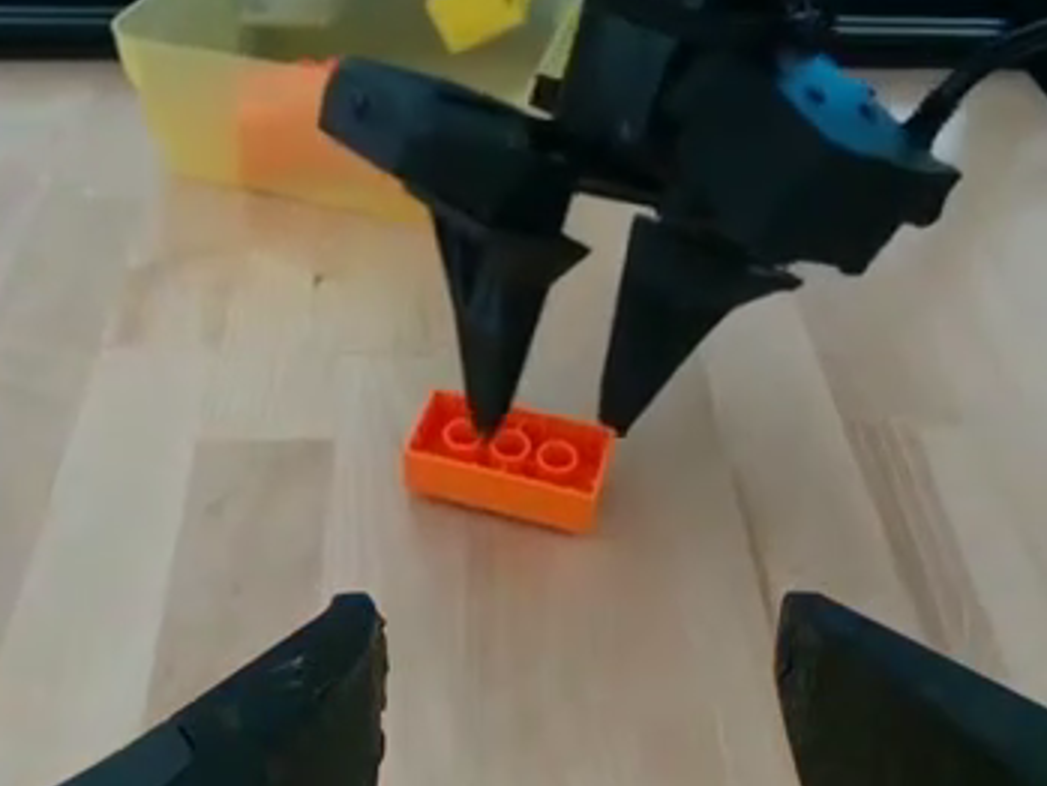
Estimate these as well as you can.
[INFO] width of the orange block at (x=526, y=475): 3.6 cm
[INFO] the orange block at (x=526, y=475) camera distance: 31.7 cm
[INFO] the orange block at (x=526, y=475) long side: 6.4 cm
